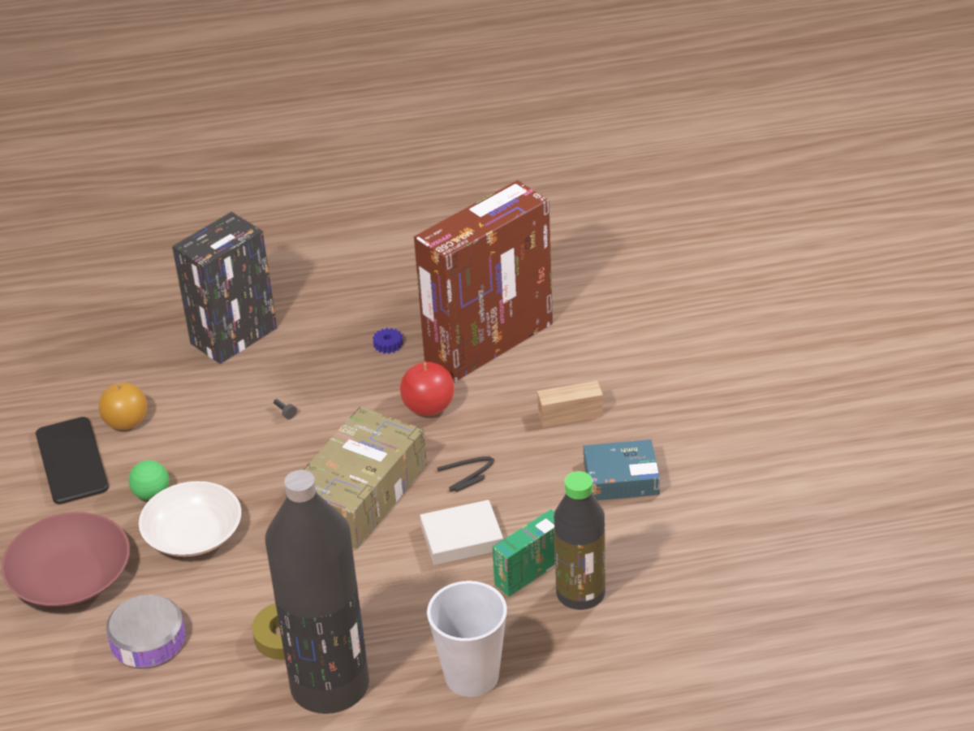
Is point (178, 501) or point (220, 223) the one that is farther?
point (220, 223)

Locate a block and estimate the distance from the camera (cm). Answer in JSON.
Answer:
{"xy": [570, 404], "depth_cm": 244.9}

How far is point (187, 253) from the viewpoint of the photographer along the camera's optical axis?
249.8cm

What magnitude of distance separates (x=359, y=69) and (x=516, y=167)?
1.239 feet

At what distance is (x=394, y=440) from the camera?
93.20 inches

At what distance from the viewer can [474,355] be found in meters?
2.536

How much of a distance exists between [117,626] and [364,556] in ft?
0.983

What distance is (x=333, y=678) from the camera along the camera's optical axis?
2097mm

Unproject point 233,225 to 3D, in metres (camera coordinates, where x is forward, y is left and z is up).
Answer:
(2.538, 0.328, 0.181)

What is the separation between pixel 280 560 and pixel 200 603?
311 mm

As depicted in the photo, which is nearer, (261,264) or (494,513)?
(494,513)

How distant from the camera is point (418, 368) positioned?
246.5 centimetres

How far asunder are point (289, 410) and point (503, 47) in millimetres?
914

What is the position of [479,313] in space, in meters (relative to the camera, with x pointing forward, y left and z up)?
(2.501, 0.010, 0.066)

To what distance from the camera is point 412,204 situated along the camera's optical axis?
2836mm

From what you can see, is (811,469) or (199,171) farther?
(199,171)

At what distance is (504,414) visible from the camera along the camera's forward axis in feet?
8.156

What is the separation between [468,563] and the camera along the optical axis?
7.525 ft
